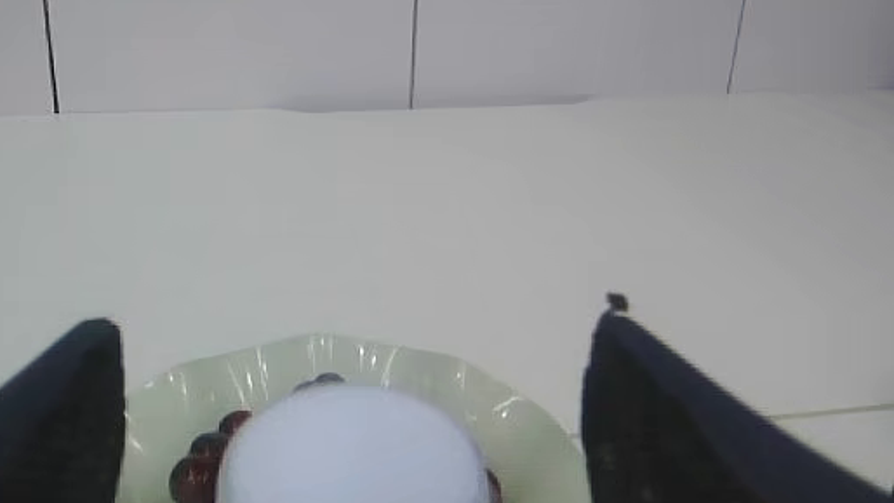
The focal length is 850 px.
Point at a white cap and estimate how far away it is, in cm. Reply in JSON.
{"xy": [352, 488], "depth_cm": 11.7}
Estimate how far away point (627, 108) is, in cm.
97.2
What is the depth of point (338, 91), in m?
0.97
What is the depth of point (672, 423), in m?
0.09
